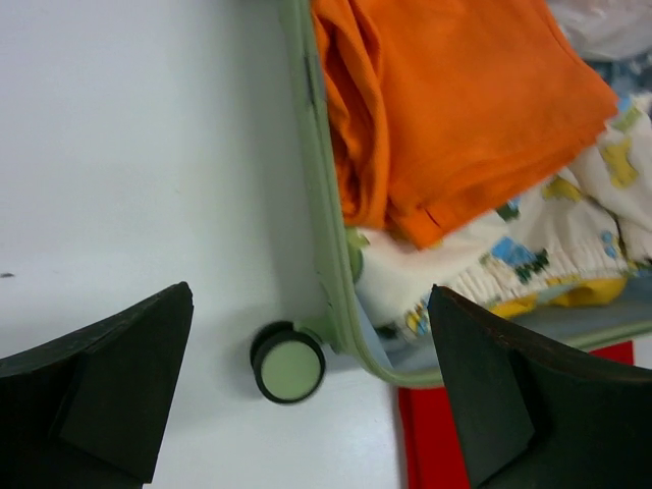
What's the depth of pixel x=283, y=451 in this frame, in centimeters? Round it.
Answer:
34
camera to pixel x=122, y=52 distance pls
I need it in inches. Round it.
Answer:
13
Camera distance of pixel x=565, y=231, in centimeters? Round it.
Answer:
37
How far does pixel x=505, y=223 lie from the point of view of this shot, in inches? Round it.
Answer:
14
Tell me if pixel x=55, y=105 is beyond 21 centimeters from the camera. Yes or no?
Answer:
Yes
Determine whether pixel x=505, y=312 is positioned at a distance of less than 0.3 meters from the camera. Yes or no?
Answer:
No
